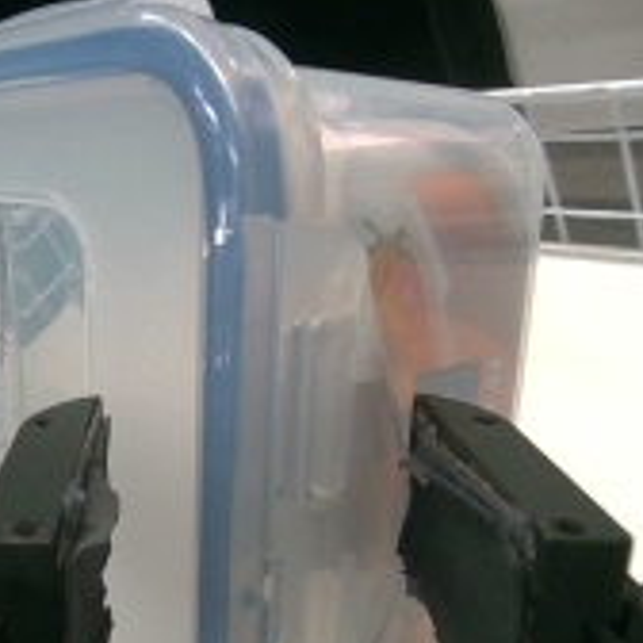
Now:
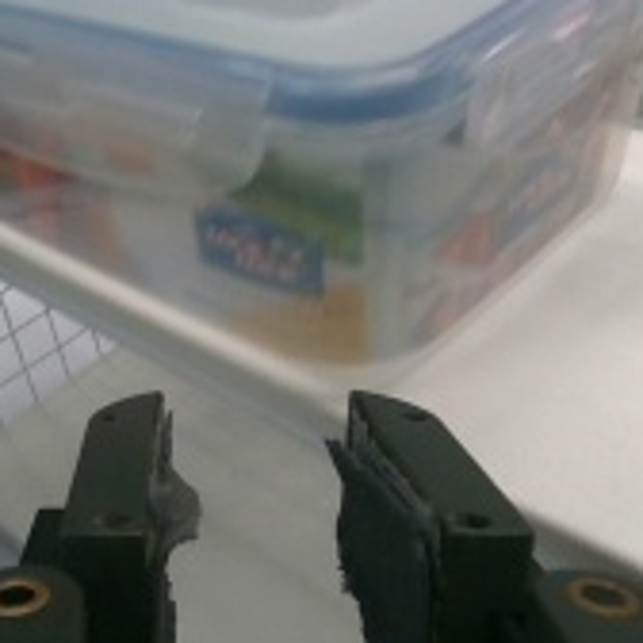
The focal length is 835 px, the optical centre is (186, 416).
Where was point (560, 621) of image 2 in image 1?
on the gripper
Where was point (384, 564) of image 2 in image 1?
on the gripper
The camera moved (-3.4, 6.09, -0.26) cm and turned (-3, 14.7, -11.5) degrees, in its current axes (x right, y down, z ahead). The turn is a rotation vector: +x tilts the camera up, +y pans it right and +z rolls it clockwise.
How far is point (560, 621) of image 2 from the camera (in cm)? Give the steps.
Match in image 1: it moves with the camera, so can't triangulate
Depth by eye ~ 6.7 cm
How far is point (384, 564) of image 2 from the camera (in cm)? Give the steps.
Match in image 1: it moves with the camera, so can't triangulate
Depth by eye ~ 9.1 cm
